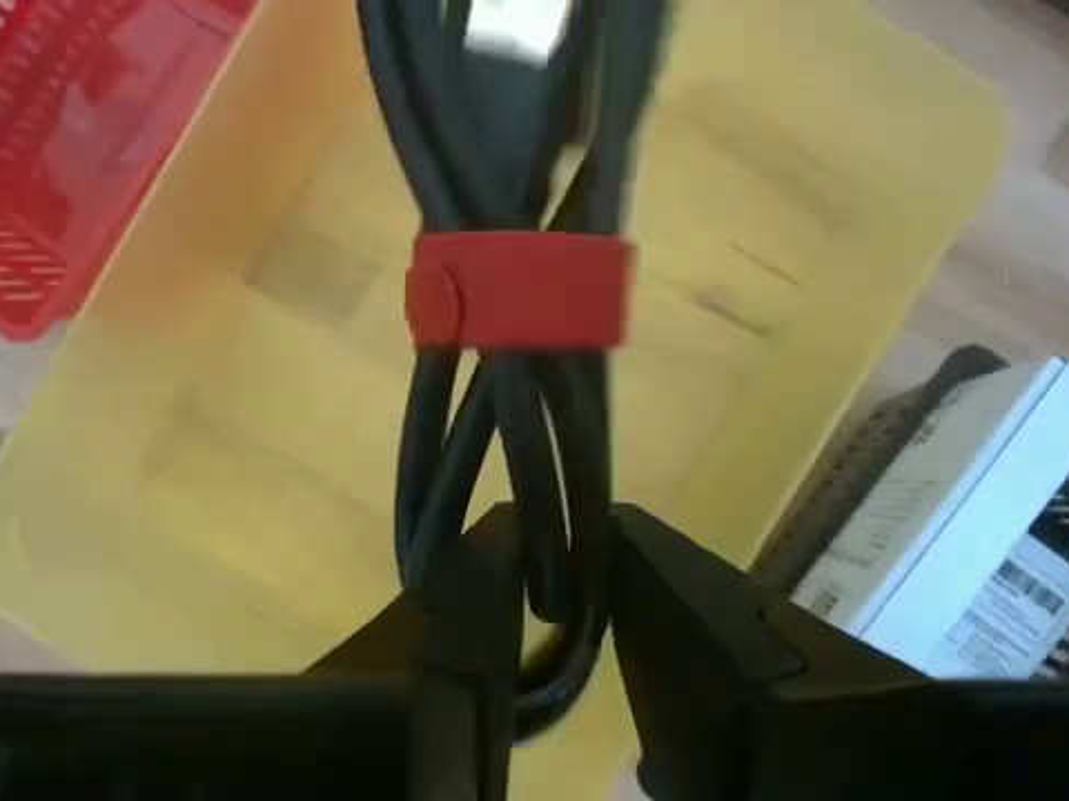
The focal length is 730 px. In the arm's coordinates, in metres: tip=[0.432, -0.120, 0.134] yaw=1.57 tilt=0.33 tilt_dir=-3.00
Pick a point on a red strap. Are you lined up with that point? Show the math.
Red strap: pixel (506, 288)
Spot straight below the gripper: (568, 527)
Gap right in the image ≈ -0.008 m
Gap up in the image ≈ 0.032 m
Image right, in the arm's axes = (cos(yaw), sin(yaw)) = (cos(1.57), sin(1.57)) = (0.001, 1.000)
Image up, in the arm's axes = (-sin(yaw), cos(yaw)) = (-1.000, 0.001)
Move = gap right × image right + gap up × image up = -0.008 × (0.001, 1.000) + 0.032 × (-1.000, 0.001) = (-0.032, -0.008) m
Target = tip + move = (0.432, -0.120) + (-0.032, -0.008) = (0.400, -0.128) m
Length of the move = √((-0.032)² + (-0.008)²) = 0.033 m
Lined up (within 0.02 m)? 0.033 ≥ 0.02, so no
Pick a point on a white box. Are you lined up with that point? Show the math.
White box: pixel (932, 532)
Spot straight below the gripper: (568, 527)
Gap right in the image ≈ 0.079 m
Gap up in the image ≈ -0.010 m
Image right, in the arm's axes = (cos(yaw), sin(yaw)) = (cos(1.57), sin(1.57)) = (0.001, 1.000)
Image up, in the arm's axes = (-sin(yaw), cos(yaw)) = (-1.000, 0.001)
Move = gap right × image right + gap up × image up = 0.079 × (0.001, 1.000) + (-0.010) × (-1.000, 0.001) = (0.010, 0.079) m
Target = tip + move = (0.432, -0.120) + (0.010, 0.079) = (0.442, -0.041) m
Length of the move = √(0.010² + 0.079²) = 0.080 m
Lined up (within 0.02 m)? 0.080 ≥ 0.02, so no
